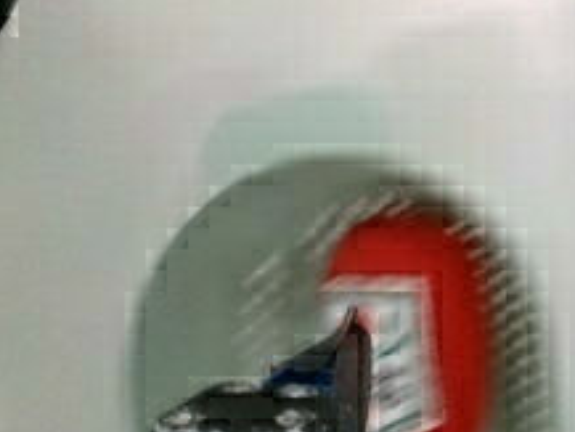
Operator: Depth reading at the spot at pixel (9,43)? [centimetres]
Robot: 38.6
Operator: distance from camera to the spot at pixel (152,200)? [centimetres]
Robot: 37.5
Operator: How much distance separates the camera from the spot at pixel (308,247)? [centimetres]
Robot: 34.7
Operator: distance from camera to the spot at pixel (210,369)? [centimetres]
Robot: 33.5
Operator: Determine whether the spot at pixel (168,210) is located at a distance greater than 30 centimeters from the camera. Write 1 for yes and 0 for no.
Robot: 1
